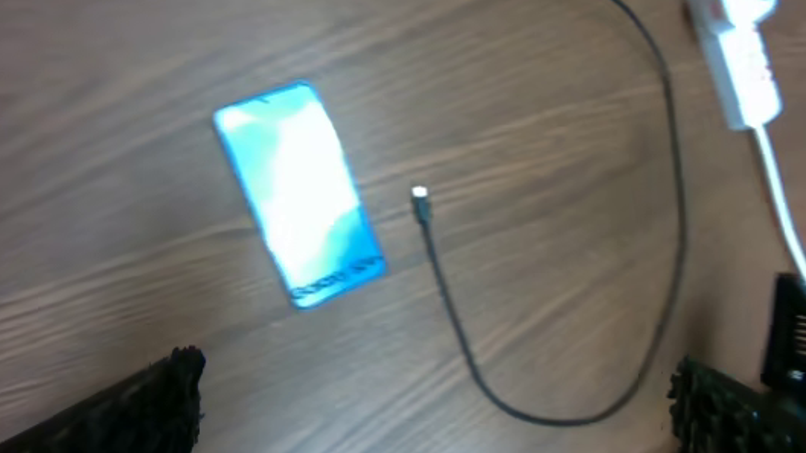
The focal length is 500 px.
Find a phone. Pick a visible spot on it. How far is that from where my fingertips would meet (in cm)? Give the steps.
Where the fingertips would meet: at (439, 385), depth ~ 9.5 cm
Phone: at (276, 130), depth ~ 36.3 cm
Forward = object depth - fingertip depth = 36.3 - 9.5 = 26.8 cm
Right of the fingertips ~ -12.3 cm
Down from the fingertips ~ -9.2 cm
Total distance = sqrt(forward**2 + right**2 + down**2) = sqrt(26.8**2 + (-12.3)**2 + (-9.2)**2) = 30.9 cm
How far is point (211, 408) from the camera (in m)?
0.350
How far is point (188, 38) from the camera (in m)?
0.351
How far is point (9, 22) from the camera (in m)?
0.314
